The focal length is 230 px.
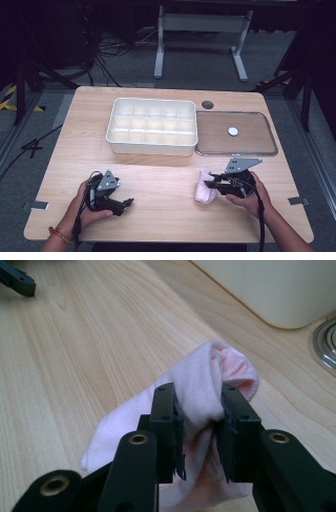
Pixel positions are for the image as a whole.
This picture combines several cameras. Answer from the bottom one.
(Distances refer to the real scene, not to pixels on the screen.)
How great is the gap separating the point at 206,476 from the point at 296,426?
0.087m

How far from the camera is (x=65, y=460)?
5.86 inches

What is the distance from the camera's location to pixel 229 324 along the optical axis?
7.81 inches

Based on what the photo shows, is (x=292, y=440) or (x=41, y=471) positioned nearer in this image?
(x=292, y=440)

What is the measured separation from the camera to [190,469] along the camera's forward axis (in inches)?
3.49

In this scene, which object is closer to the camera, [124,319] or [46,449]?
[46,449]

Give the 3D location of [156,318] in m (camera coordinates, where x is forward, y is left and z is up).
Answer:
(0.212, 0.011, 0.063)

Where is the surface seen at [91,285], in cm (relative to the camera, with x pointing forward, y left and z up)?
(24.9, 8.2, 10.9)

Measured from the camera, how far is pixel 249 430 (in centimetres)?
7.0

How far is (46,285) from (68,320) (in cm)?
7.3

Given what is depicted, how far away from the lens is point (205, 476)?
0.300 feet

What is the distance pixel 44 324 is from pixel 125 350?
0.305 feet

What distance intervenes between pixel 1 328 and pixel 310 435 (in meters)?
0.280

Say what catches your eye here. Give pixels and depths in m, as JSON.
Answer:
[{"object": "pink sock", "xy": [205, 397], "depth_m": 0.082}]

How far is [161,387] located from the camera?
0.314ft

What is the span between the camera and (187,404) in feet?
0.286

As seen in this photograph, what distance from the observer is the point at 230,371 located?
9.6cm

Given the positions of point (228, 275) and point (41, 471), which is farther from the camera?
point (228, 275)
